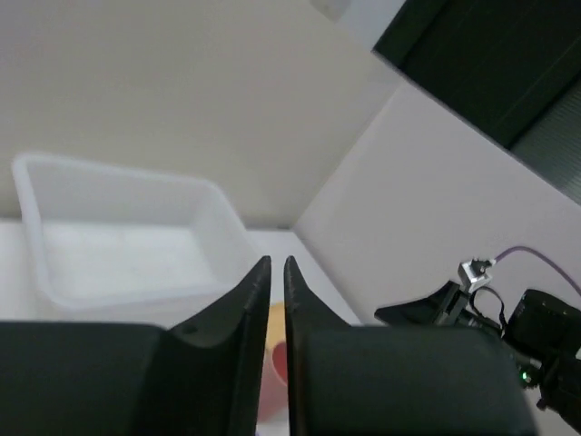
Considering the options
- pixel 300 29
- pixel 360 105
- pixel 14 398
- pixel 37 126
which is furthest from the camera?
pixel 360 105

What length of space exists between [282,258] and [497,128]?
187.5 centimetres

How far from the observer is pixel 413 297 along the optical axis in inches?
35.48

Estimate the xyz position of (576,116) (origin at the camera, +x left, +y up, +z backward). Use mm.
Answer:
(-1567, 572, -1929)

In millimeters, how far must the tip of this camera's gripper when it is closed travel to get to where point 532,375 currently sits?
433

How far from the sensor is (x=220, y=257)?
2.540ft

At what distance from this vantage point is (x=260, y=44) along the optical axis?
641mm

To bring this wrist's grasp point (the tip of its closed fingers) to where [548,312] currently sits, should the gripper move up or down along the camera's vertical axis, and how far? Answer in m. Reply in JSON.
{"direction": "down", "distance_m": 0.088}

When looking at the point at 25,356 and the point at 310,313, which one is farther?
the point at 310,313

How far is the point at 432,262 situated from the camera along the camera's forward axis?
87.5cm

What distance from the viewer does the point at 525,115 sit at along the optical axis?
81.05 inches

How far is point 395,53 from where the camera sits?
2.533 metres

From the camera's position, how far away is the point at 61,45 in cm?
48.4

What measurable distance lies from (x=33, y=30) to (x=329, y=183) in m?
0.791

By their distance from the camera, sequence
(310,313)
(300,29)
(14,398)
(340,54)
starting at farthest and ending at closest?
1. (340,54)
2. (300,29)
3. (310,313)
4. (14,398)

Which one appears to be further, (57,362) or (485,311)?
(485,311)

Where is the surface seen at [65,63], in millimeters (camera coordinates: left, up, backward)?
(320, 225, -502)

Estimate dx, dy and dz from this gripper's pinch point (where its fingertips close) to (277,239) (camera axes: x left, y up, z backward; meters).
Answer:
(0.032, -0.035, -0.877)

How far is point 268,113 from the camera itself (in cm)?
77.3

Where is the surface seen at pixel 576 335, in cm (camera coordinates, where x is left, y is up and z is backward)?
(-32.7, -13.1, -40.4)

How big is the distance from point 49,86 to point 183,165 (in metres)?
0.284

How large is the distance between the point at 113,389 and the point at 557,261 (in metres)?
0.876

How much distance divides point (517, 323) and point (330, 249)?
26.19 inches

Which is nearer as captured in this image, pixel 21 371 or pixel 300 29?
pixel 21 371

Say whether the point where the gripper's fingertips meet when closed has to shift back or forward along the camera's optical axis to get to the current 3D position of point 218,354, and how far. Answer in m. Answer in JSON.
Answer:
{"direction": "back", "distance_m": 0.102}

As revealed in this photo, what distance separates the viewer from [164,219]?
2.599 feet

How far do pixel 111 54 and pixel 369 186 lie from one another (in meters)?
0.698
